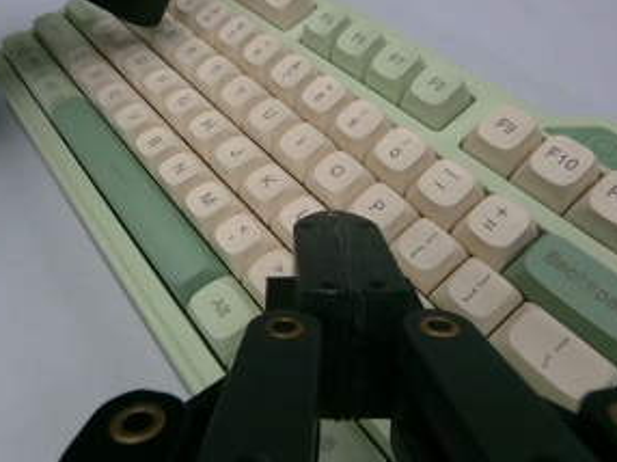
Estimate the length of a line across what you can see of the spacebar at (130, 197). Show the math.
True span ≈ 1.6 cm
Endpoints: (115, 209), (151, 182)
Span in pixels = √((151 - 115)² + (209 - 182)²) = 45 px
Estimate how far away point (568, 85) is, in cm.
19.9
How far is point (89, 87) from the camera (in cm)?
20.4
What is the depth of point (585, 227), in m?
0.130
